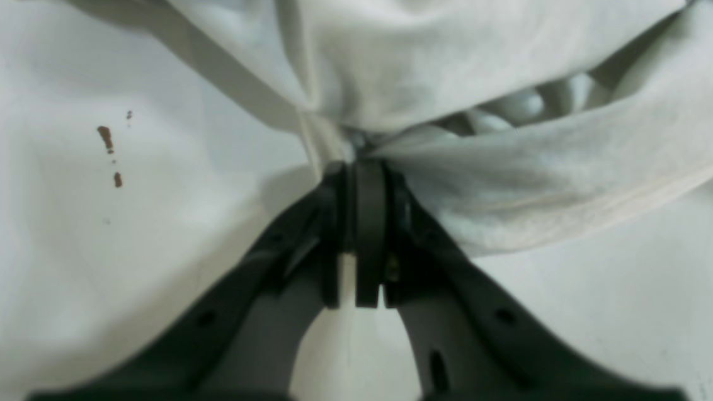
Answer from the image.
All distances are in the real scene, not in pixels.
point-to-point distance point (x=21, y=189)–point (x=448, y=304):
148 millimetres
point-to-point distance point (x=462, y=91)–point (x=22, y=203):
156 millimetres
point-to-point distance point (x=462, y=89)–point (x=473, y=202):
38 millimetres
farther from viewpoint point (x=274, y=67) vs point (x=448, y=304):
point (x=274, y=67)
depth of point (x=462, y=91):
109 millimetres
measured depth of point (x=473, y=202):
118 millimetres
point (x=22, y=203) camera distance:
120 millimetres
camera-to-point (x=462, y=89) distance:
109 millimetres
